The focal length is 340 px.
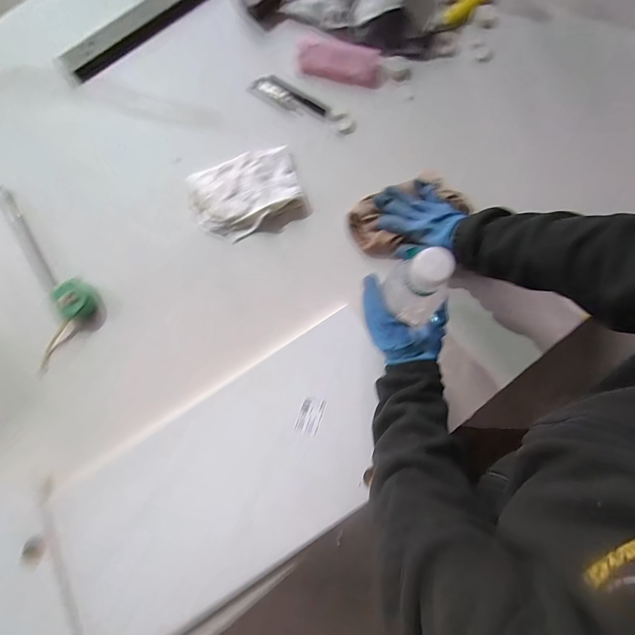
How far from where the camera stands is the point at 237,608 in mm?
540

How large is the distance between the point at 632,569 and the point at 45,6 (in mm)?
1334

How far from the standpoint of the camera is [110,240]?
634 mm

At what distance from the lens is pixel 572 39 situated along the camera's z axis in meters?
0.635

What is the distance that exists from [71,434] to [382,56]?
913 mm

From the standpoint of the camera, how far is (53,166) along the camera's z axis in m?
0.666

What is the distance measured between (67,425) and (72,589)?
0.819ft

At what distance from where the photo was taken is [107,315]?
0.630 meters

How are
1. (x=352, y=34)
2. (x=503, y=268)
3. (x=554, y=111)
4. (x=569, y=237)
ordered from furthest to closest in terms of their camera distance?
(x=554, y=111) → (x=352, y=34) → (x=503, y=268) → (x=569, y=237)

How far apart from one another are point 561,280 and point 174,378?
649 millimetres

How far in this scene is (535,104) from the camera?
785 millimetres

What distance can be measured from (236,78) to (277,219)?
0.309m

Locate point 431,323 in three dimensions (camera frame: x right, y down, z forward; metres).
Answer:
(0.158, 0.008, 0.465)

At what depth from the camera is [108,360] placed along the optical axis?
2.048 feet

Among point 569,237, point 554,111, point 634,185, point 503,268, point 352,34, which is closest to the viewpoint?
point 569,237

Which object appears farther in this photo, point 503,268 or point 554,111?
point 554,111

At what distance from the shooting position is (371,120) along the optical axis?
2.220 ft

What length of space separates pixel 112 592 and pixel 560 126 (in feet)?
4.441

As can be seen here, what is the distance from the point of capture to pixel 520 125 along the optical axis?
843 millimetres

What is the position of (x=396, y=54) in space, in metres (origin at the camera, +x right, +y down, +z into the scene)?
(0.157, -0.524, 0.670)

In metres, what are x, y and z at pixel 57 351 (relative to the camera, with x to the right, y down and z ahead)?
(-0.466, 0.061, 0.601)

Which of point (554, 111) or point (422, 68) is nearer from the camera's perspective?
point (422, 68)

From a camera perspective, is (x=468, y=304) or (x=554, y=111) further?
(x=554, y=111)
